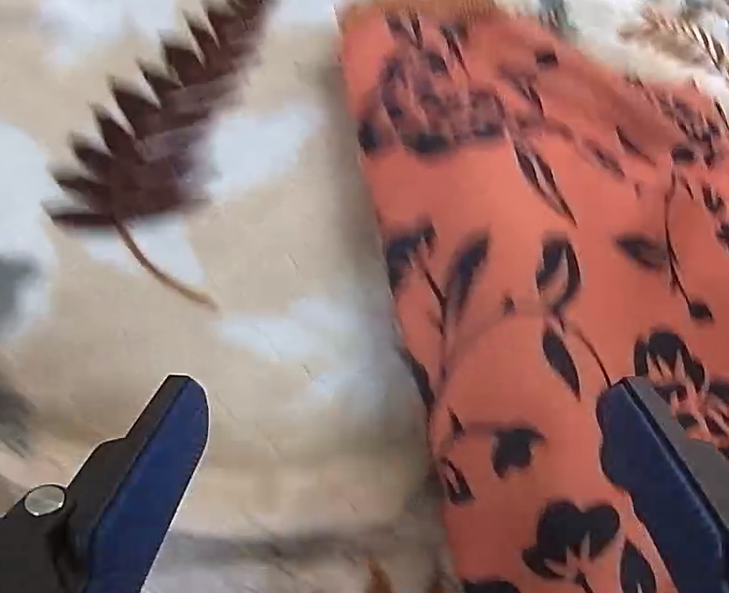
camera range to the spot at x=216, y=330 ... 7.3 inches
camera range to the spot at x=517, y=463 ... 5.4 inches
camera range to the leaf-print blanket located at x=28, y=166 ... 7.5 inches
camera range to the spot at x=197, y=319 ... 7.3 inches
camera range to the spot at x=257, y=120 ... 9.3 inches
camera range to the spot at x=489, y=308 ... 6.3 inches
